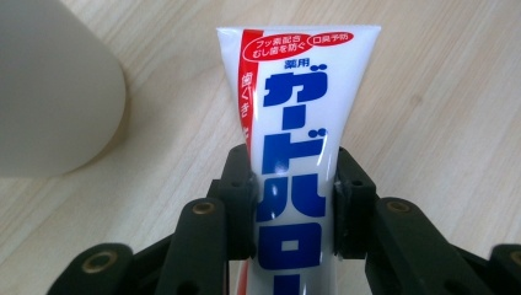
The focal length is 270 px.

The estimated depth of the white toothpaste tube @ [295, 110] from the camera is 0.082 m.
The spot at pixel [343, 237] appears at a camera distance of 0.079 m.
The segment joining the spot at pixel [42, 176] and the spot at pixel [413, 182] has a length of 0.163 m.
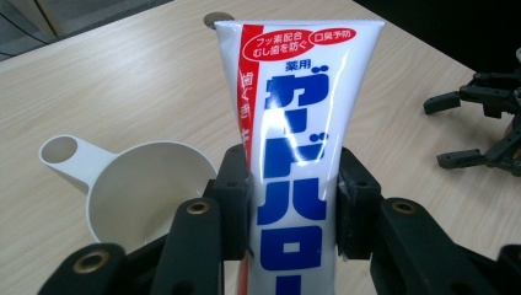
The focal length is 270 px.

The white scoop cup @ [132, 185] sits 0.186 m from the camera.
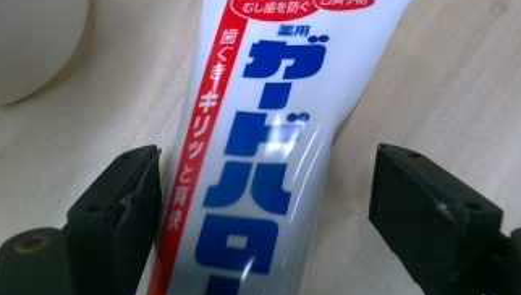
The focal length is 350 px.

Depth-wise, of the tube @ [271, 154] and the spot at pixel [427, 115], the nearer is the tube @ [271, 154].
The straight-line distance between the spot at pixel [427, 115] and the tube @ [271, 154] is 0.074 m.
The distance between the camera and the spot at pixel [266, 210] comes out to 0.074 m.
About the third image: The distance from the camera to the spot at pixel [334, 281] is 0.120 m.
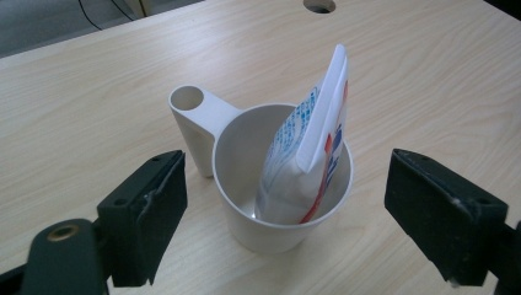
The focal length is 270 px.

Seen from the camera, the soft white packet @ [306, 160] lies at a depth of 0.096 m.
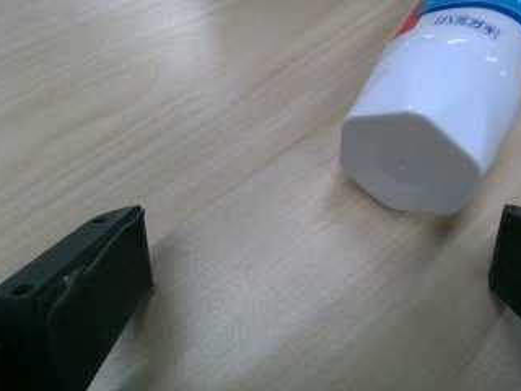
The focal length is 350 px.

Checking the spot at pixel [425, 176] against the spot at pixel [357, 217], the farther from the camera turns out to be the spot at pixel [357, 217].
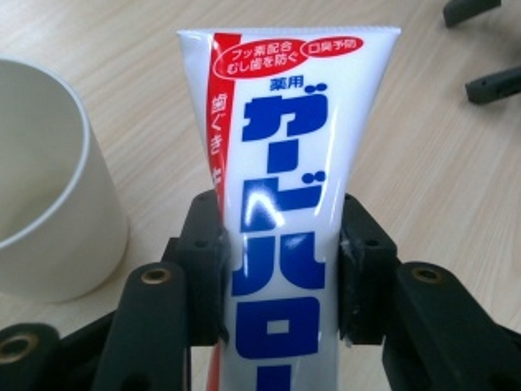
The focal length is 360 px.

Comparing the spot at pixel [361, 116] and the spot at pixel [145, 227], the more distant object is the spot at pixel [145, 227].
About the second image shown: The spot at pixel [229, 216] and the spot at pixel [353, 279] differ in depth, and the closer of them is the spot at pixel [229, 216].
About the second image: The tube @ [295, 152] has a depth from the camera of 0.082 m.
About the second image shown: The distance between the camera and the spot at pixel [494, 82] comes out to 0.310 m.
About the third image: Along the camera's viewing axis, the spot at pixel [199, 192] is 0.076 m out.
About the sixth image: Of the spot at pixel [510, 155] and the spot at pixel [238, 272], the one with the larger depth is the spot at pixel [510, 155].
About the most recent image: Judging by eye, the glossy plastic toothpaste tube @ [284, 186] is 0.082 m from the camera.
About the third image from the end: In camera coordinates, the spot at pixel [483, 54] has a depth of 0.352 m.
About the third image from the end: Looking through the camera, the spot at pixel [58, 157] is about 0.241 m away.
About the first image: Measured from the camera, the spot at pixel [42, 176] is 0.110 m away.
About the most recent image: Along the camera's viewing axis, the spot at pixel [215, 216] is 0.087 m out.
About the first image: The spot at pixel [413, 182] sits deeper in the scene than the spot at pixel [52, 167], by 0.021 m.
